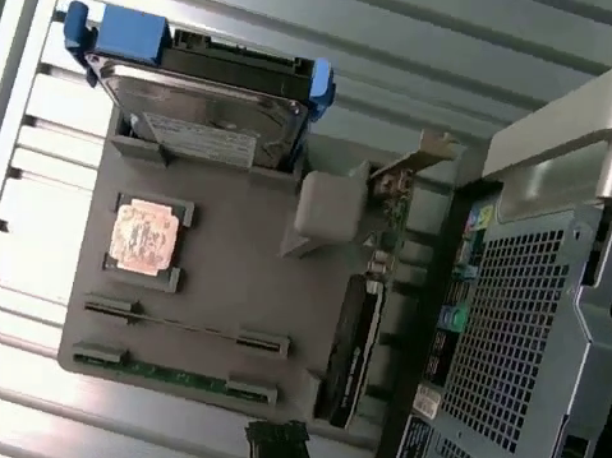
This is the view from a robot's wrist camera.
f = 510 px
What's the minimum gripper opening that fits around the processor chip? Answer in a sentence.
From the image, the width of the processor chip is estimated at 44 mm.
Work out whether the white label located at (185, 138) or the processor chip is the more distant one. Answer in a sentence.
Of the white label located at (185, 138) and the processor chip, the camera is farther from the processor chip.
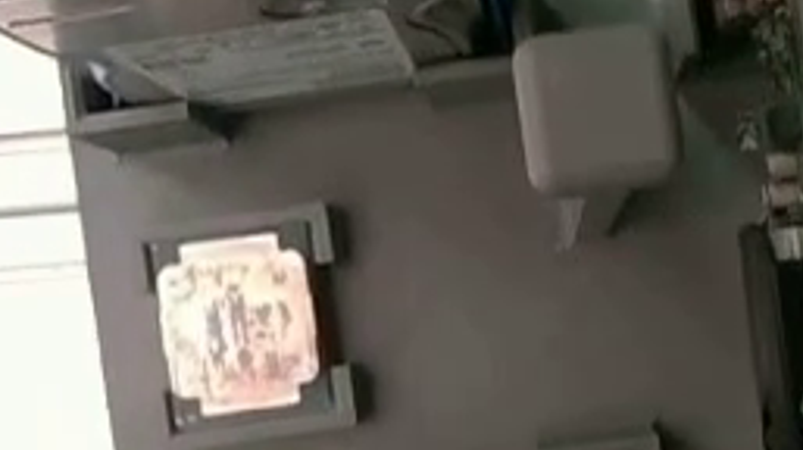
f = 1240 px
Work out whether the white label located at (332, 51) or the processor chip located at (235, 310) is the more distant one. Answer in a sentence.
Of the white label located at (332, 51) and the processor chip located at (235, 310), the camera is farther from the processor chip.
